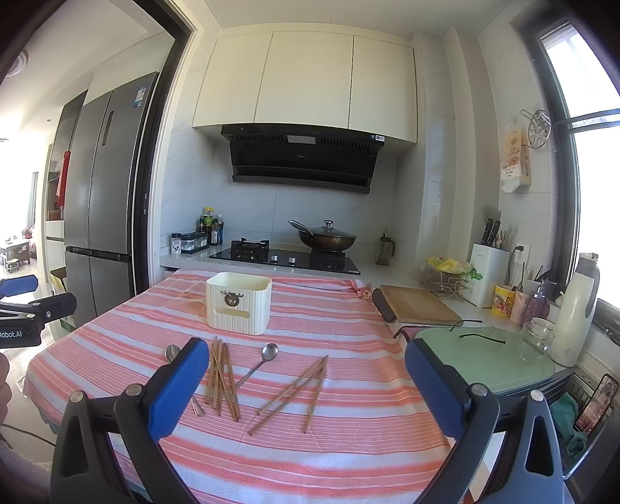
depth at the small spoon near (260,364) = 46.6 cm
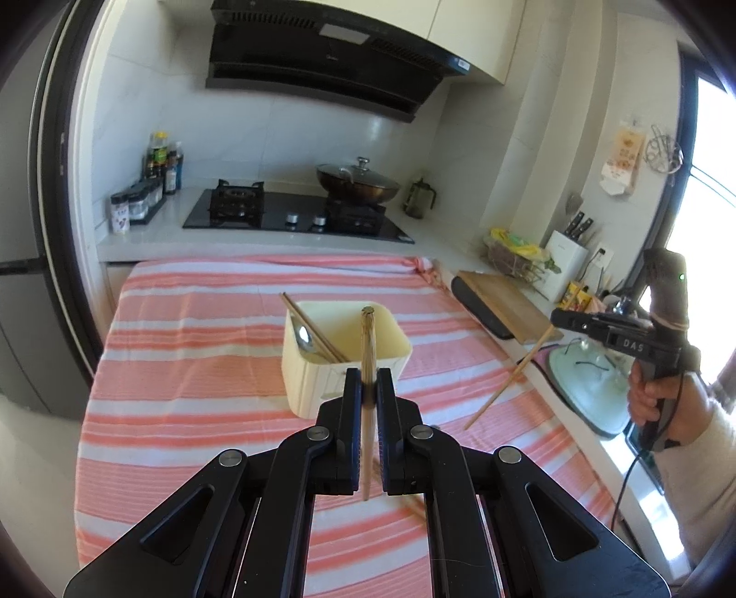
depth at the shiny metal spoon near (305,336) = 39.3 cm
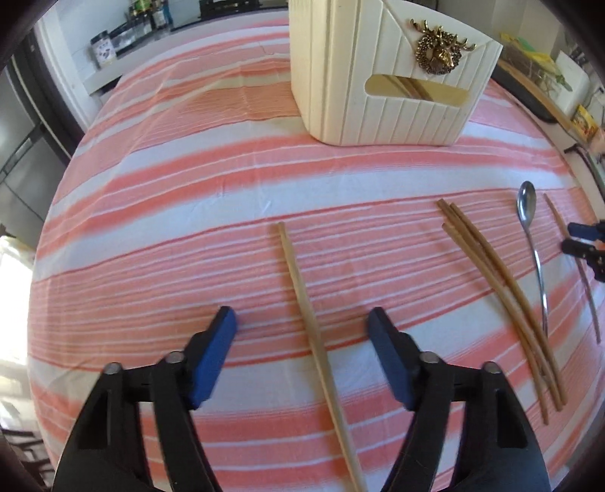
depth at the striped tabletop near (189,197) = 14.7 cm
